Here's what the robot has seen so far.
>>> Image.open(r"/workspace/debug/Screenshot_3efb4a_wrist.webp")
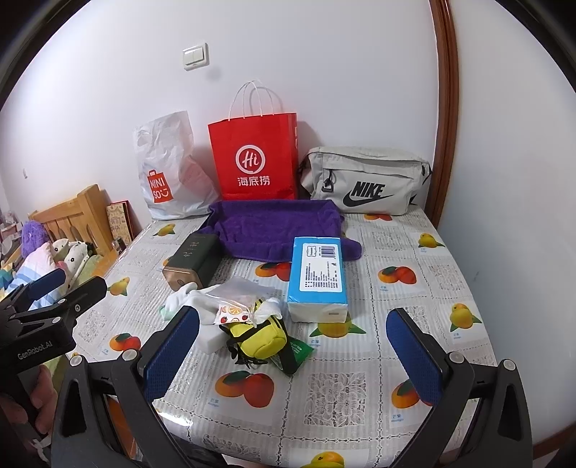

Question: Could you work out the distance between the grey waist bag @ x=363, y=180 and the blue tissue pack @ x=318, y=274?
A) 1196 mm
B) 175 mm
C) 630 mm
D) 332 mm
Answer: D

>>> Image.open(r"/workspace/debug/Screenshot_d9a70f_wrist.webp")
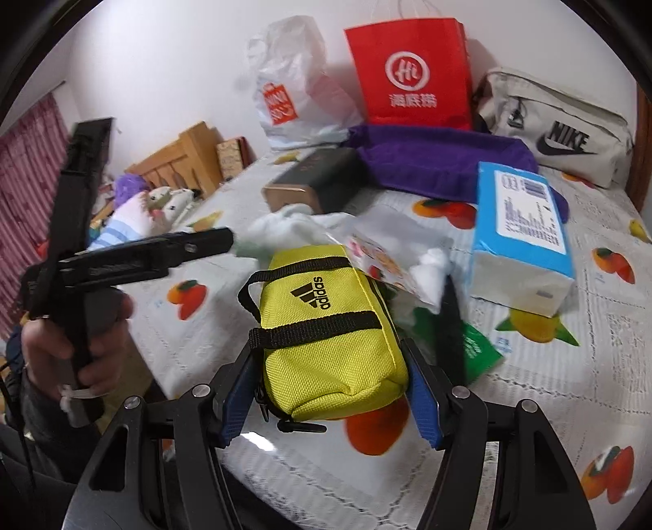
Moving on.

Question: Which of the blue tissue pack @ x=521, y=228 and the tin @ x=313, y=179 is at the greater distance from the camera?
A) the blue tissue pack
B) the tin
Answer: B

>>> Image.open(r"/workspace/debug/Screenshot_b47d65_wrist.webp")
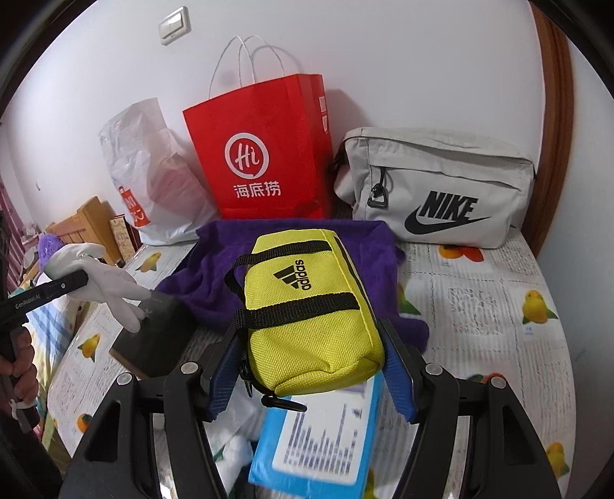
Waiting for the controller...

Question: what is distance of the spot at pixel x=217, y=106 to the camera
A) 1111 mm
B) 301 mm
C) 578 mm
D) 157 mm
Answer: B

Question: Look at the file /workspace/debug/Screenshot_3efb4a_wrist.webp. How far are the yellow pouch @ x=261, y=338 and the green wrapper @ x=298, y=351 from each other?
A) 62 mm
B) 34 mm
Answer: A

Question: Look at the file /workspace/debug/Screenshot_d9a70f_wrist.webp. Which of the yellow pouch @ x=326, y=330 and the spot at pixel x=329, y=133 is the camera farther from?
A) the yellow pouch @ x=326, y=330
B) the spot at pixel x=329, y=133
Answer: B

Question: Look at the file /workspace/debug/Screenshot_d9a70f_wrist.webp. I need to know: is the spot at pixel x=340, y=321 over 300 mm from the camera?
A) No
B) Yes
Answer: A

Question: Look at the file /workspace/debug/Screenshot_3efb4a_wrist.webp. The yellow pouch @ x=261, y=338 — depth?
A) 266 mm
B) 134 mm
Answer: A

